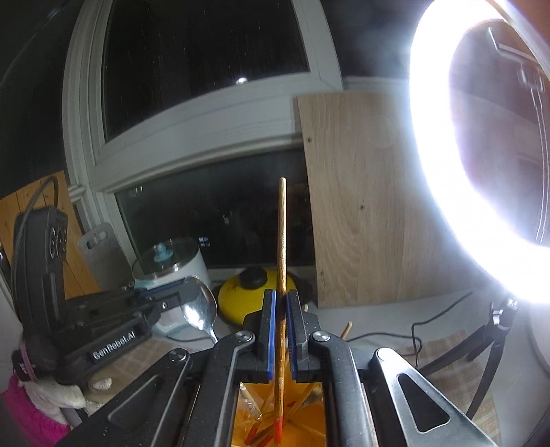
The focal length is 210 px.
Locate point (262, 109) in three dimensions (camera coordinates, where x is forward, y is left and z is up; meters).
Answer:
(0.336, 0.026, 0.237)

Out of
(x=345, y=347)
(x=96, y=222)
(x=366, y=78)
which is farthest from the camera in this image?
(x=96, y=222)

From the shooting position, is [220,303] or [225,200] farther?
[225,200]

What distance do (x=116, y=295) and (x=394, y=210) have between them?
41.2 cm

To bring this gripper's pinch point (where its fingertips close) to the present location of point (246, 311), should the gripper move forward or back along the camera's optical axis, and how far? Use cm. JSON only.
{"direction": "forward", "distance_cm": 19.7}

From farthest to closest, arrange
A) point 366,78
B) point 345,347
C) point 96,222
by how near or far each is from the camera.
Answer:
1. point 96,222
2. point 366,78
3. point 345,347

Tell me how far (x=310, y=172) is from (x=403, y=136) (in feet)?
0.600

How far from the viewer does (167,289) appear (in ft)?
0.519

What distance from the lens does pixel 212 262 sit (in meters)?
0.591

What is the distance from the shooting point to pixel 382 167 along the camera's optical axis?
31.4cm

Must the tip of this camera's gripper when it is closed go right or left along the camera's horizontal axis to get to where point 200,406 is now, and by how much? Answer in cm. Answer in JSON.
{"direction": "left", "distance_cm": 2.3}

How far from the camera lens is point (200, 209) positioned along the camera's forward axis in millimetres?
519

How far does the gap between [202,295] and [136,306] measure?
0.220ft

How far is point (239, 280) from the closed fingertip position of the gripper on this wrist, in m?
0.250

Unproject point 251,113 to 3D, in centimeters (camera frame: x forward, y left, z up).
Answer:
(34.1, 4.8, 23.2)

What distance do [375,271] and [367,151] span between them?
0.224 meters

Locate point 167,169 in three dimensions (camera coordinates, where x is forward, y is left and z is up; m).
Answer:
(0.432, 0.257, 0.163)

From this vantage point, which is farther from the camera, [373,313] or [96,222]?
[96,222]

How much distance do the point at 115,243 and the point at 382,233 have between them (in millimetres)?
751

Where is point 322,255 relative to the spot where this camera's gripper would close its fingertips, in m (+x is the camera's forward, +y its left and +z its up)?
(0.257, -0.083, 0.004)

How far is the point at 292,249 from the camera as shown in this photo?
0.534 metres

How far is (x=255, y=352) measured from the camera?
2.90 inches

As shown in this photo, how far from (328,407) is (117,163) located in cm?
63.2

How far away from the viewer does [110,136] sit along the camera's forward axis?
1.362 feet

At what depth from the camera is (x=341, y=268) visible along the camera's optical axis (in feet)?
1.271

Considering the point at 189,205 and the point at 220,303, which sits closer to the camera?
the point at 220,303

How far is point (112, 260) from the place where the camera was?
1.750 feet
